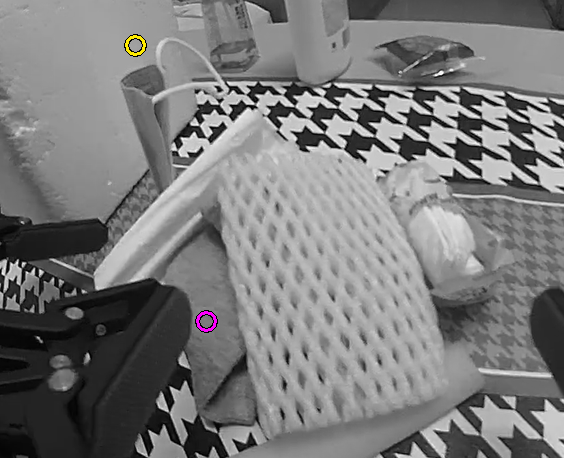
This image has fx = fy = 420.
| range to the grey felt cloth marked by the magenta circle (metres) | 0.167 |
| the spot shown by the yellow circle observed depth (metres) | 0.256 |
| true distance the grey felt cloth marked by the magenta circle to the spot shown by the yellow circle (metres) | 0.195 |
